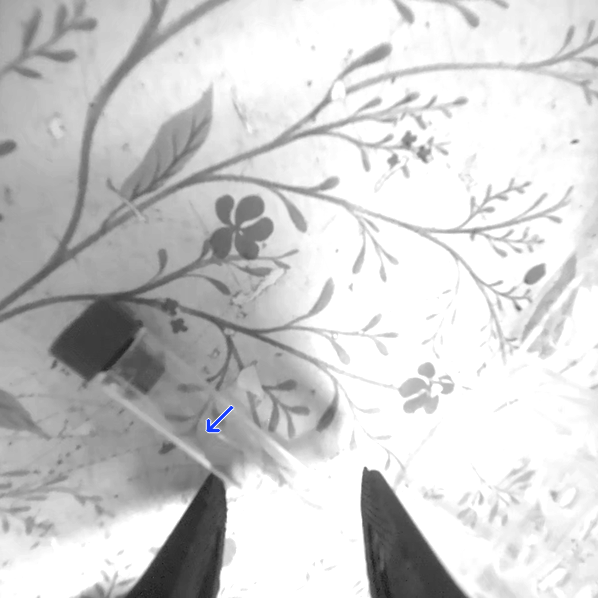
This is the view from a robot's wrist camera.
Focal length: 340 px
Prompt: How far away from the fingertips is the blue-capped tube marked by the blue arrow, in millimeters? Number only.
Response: 28

